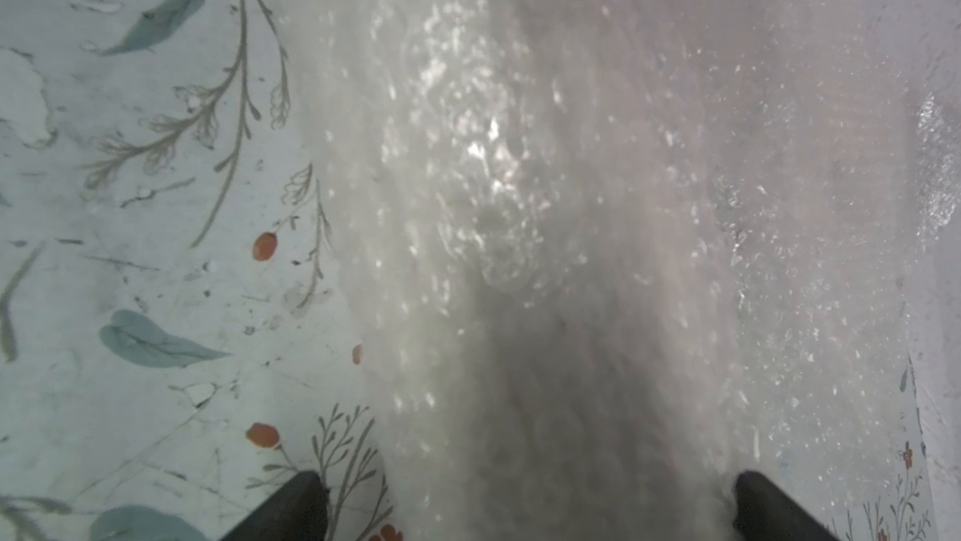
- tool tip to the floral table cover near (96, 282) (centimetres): 12
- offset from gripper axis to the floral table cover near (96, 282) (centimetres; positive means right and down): [-11, -4]
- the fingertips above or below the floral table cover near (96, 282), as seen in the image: below
